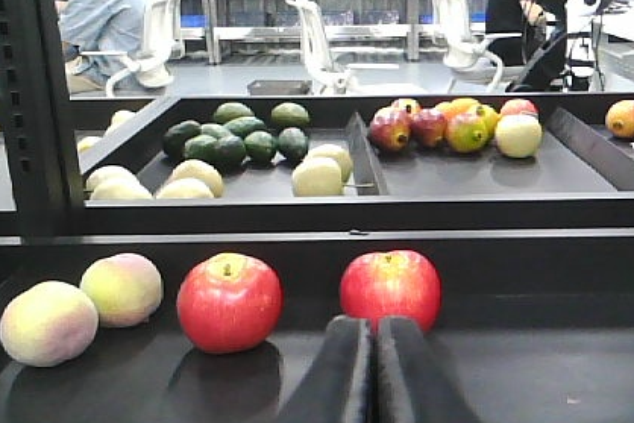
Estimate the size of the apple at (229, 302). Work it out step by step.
True size ≈ 9.7 cm
Opposite edges: (176, 302), (281, 302)
Apparent size = 281 - 176 = 105 px
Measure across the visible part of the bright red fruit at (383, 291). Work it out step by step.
True size ≈ 9.6 cm
Opposite edges: (340, 291), (440, 291)
Apparent size = 440 - 340 = 100 px
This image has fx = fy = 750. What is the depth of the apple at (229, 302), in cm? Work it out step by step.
Distance = focal length · true size / apparent size = 750 · 9.7 / 105 = 69.3 cm
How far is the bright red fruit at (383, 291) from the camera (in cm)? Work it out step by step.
Distance = focal length · true size / apparent size = 750 · 9.6 / 100 = 72.0 cm
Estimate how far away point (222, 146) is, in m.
1.283
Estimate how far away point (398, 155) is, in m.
1.373
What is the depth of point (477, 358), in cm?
70.1
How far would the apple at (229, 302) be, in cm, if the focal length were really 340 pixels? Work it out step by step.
Distance = focal length · true size / apparent size = 340 · 9.7 / 105 = 31.4 cm
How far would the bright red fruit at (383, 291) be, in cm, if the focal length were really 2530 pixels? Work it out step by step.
Distance = focal length · true size / apparent size = 2530 · 9.6 / 100 = 242.9 cm
